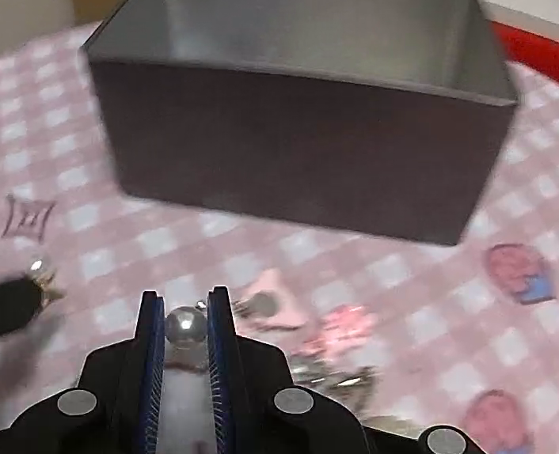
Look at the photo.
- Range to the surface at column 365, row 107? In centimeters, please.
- 14.1 centimeters
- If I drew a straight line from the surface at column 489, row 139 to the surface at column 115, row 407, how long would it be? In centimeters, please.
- 12.8 centimeters
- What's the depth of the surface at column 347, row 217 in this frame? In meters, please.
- 0.181 meters
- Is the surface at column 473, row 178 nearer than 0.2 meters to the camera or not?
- yes
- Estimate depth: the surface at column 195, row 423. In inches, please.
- 5.5 inches
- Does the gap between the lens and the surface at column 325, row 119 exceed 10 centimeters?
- yes
